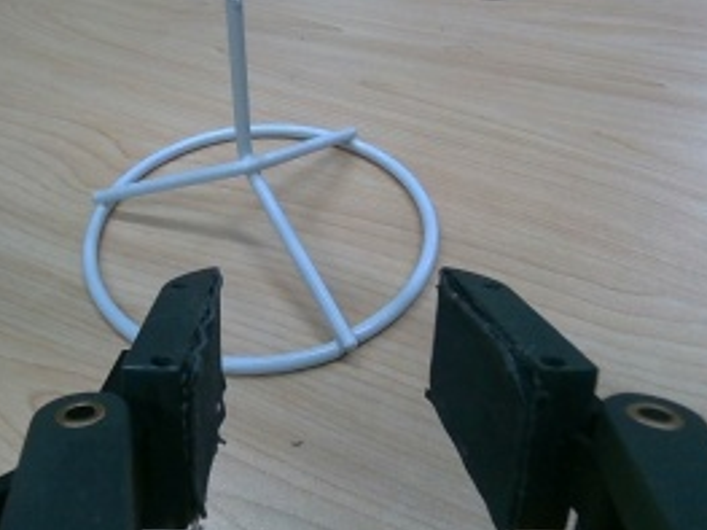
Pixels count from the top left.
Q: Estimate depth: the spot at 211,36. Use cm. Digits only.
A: 34.4
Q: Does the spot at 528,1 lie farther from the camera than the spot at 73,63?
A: Yes
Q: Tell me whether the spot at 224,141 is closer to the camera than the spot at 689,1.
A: Yes
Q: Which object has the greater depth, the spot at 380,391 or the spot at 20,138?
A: spot at 20,138
